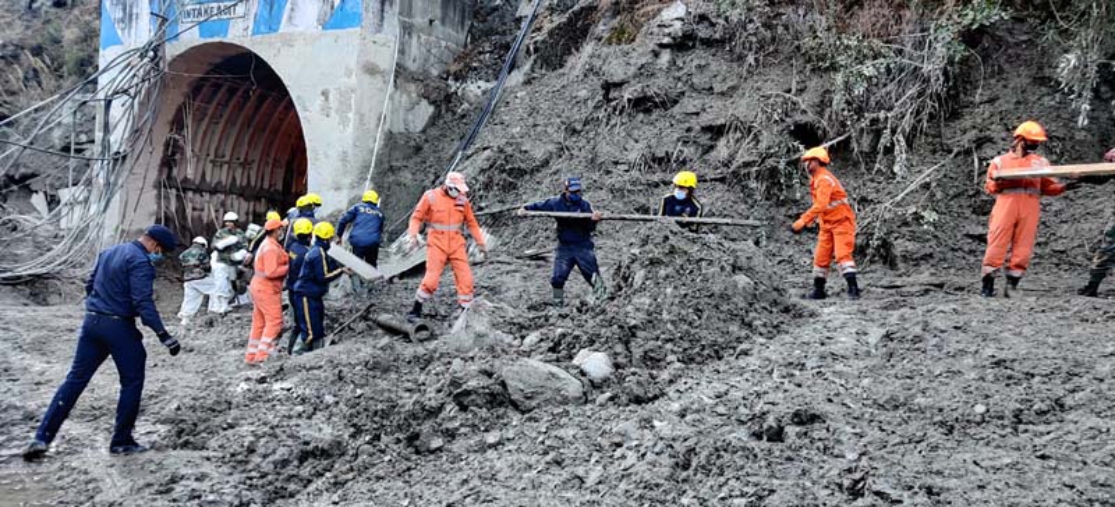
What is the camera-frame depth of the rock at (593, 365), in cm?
529.7
